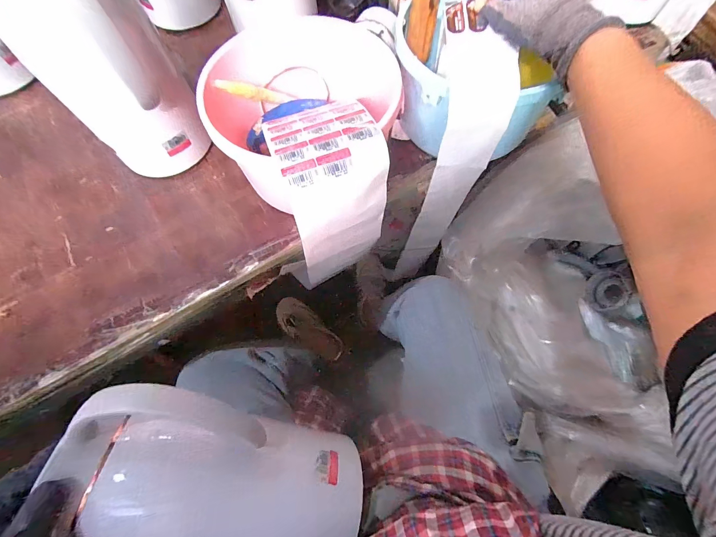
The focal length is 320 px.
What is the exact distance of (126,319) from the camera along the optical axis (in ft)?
1.314

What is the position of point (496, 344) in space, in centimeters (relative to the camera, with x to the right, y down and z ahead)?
(30.6, 16.8, 70.7)

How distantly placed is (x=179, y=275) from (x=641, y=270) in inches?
19.18

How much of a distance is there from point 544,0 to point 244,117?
1.165ft

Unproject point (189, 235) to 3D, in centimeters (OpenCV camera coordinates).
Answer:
(-23.3, -4.5, 44.4)

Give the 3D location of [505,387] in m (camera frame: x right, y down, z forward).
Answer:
(0.222, 0.179, 0.481)

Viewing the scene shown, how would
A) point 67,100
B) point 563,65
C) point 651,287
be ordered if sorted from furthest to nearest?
point 67,100, point 563,65, point 651,287

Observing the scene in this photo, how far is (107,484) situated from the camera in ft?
0.888

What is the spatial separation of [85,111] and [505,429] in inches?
25.95

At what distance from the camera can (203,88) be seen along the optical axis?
1.168ft

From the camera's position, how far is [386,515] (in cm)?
34.1

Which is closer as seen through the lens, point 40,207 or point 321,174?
point 321,174

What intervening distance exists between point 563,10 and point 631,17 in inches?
17.93

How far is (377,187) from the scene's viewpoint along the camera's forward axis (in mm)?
350

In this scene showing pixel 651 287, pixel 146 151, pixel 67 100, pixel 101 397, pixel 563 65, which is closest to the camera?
pixel 651 287

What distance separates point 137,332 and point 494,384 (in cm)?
48.4

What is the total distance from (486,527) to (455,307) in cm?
32.5

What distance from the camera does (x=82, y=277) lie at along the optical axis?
420 mm

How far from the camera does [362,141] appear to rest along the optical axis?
1.052 ft

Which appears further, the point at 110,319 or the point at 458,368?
the point at 458,368

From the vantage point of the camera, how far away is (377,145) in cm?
32.2

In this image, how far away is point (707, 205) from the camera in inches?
8.64

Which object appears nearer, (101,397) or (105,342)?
(101,397)
